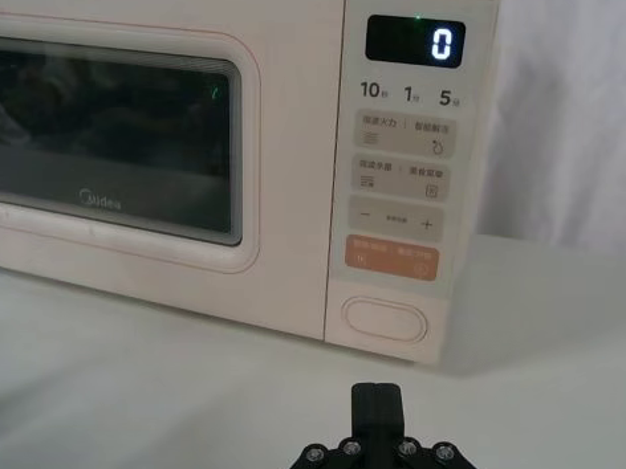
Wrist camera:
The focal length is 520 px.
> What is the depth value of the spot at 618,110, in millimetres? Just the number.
569
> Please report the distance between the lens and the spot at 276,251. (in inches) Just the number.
13.9
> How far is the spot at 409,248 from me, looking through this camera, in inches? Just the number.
12.6
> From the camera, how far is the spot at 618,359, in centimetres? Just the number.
38.4
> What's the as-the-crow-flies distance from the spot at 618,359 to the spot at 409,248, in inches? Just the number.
8.1
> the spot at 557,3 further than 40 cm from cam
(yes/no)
yes
